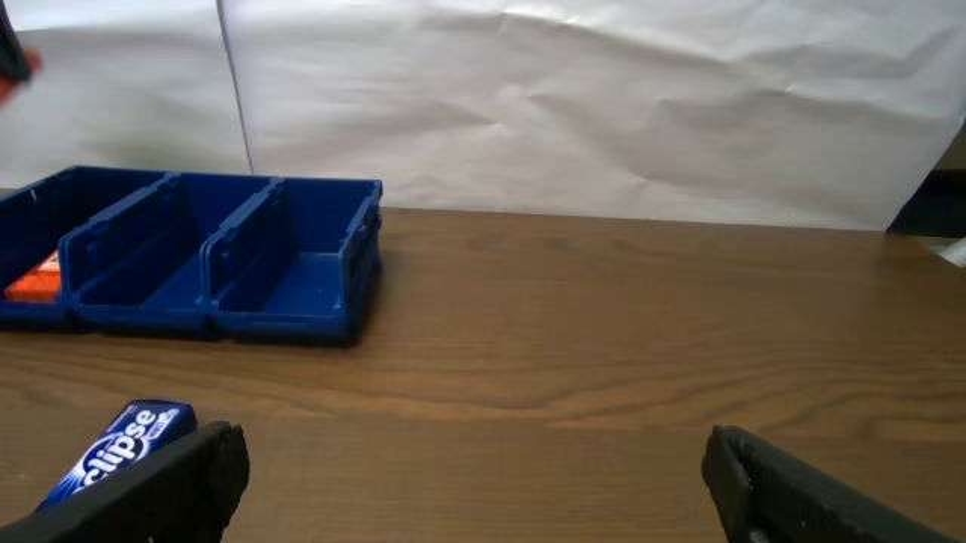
Input: Still short of the tray near <212, 248> after the jaws advance 39 centimeters straight ahead?
Output: no
Input: Tell me the sideways offset of the tray near <212, 248> relative to the end effector. (Unit: centimetres)
Output: left by 20 centimeters
